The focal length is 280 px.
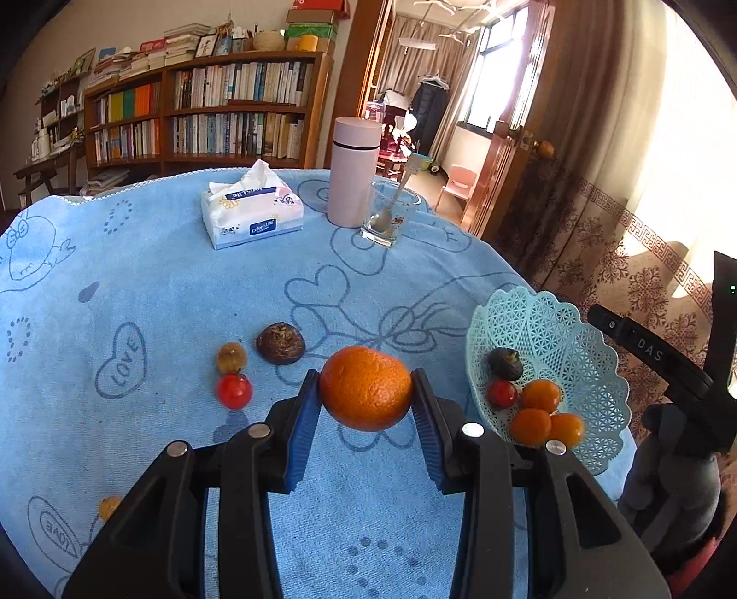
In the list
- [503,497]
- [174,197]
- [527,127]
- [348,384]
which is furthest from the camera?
[527,127]

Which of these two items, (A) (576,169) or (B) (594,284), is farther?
(A) (576,169)

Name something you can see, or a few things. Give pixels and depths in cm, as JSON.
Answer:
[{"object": "table", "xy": [161, 276], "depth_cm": 25.5}, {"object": "round orange", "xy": [365, 388], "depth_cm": 10.0}]

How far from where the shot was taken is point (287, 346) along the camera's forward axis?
222 mm

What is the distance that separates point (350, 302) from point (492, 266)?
0.232 metres

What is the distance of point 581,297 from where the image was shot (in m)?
0.650

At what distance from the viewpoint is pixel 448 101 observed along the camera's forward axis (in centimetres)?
350.3

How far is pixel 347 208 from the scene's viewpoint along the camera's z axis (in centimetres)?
38.9

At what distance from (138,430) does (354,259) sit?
0.983ft

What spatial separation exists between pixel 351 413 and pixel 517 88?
1563 millimetres

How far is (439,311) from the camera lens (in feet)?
1.047

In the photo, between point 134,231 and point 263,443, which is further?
point 134,231

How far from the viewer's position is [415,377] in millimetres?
110

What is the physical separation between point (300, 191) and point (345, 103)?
1.011 m

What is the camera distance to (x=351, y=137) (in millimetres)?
312

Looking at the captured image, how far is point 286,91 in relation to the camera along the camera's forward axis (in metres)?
0.937

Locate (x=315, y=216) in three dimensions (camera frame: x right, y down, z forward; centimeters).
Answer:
(-7.8, -13.5, 41.8)

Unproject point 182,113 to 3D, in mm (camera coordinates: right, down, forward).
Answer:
(-909, -943, 941)
